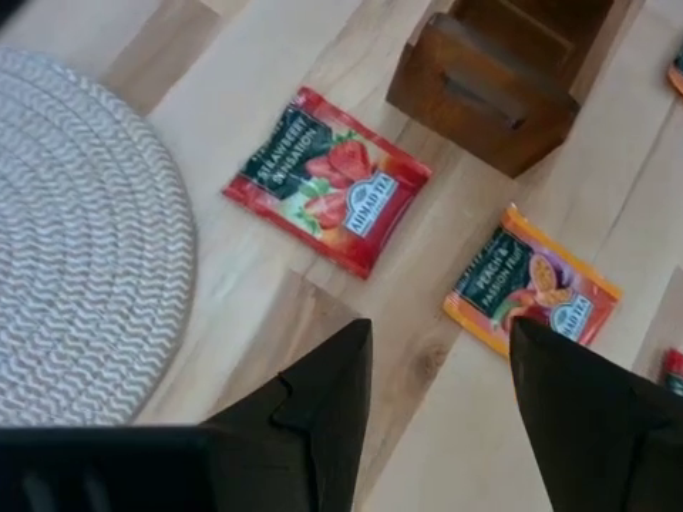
If I tell someone standing where the camera is to look left of the orange sachet at (534, 296) to find the strawberry sachet at (325, 179), is that correct advice?
=> yes
Treated as a south-up map, would the strawberry sachet at (325, 179) lie to the north of the orange sachet at (534, 296)?
=> no
When the orange sachet at (534, 296) is spotted before the strawberry sachet at (325, 179) during a straight side-to-side glance across the photo, toward which side, right or left, is the glance moving?
=> left
